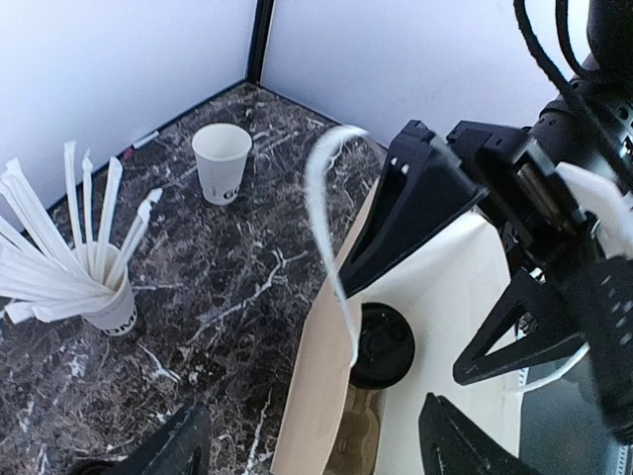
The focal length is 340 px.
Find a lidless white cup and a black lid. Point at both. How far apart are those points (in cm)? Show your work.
Lidless white cup: at (221, 145), depth ≈ 49.8 cm
Black lid: at (388, 341), depth ≈ 31.3 cm
Offset across the image ≈ 32.2 cm
Depth offset = 49.8 − 31.3 = 18.5 cm
Straight-line distance = √(offset across the image² + depth offset²) = √(32.2² + 18.5²) = 37.1 cm
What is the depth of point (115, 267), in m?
0.338
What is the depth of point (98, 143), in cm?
53.1
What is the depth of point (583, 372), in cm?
48.8
